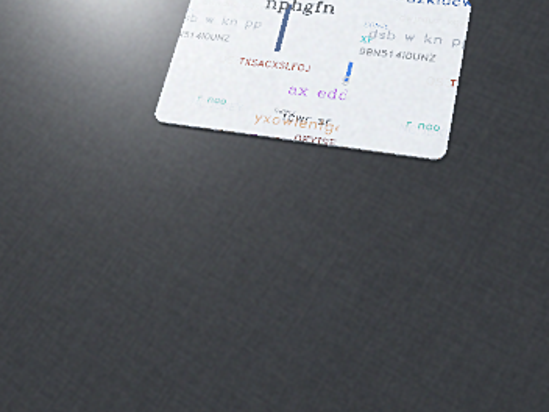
Operator: farther from camera: pixel [468, 369] or the card at [318, 66]?
Robot: That's the card at [318, 66].
Operator: In this photo, does pixel [456, 33] lie less than 30 centimetres from the point the shot was taken from? Answer yes or no.
Robot: yes
Operator: is pixel [325, 295] closer than 44 centimetres to the camera
Answer yes or no.
Robot: yes
Operator: Checking: how far is pixel [102, 133] from my camera right now?
Robot: Pixel [102, 133] sits about 21.1 centimetres away.
Operator: From where the camera sits, does pixel [463, 247] lie nearer than pixel [325, 36]? Answer yes or no.
Robot: yes
Operator: Give the depth of pixel [275, 138] relative to the camera.
Robot: It's 20.3 centimetres away.
